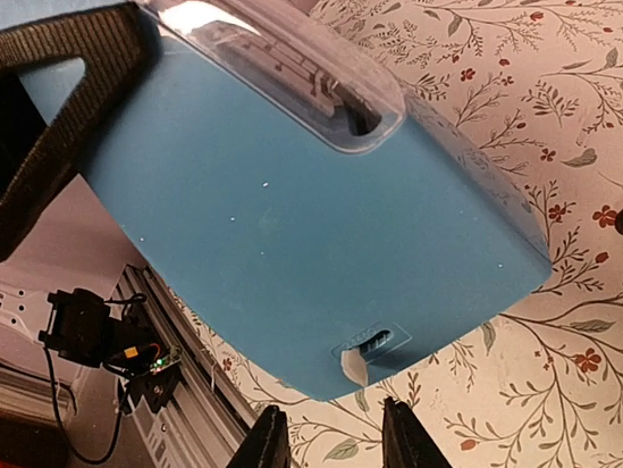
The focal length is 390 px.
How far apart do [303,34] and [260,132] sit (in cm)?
2.5

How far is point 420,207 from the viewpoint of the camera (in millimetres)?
88

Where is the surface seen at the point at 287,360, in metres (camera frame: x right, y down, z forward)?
(-0.008, 0.041, 0.121)

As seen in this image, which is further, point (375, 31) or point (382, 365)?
point (375, 31)

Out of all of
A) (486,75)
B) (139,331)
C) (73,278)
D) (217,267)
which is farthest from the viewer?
(73,278)

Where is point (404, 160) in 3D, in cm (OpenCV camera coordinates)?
(2.1, -1.6, 8.3)

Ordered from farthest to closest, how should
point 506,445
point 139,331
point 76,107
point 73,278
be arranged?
1. point 73,278
2. point 139,331
3. point 506,445
4. point 76,107

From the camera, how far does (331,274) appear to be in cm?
10.0

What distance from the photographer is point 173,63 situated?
77 mm

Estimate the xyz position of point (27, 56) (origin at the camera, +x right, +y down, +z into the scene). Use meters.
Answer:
(-0.070, -0.042, 0.070)

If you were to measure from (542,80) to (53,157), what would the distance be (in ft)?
1.139

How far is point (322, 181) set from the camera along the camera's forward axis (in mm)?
87

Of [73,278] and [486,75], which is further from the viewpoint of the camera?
[73,278]

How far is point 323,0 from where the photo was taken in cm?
61.6

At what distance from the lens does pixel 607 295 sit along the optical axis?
7.40 inches

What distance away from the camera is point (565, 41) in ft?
0.888

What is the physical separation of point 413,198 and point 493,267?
30mm

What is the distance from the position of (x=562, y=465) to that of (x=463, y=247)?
18.6 centimetres

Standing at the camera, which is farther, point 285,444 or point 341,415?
point 341,415

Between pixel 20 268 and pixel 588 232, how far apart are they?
762 millimetres

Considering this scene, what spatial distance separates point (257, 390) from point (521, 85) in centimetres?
36.6

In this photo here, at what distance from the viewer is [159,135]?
8.7 cm

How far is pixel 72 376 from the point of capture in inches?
25.00
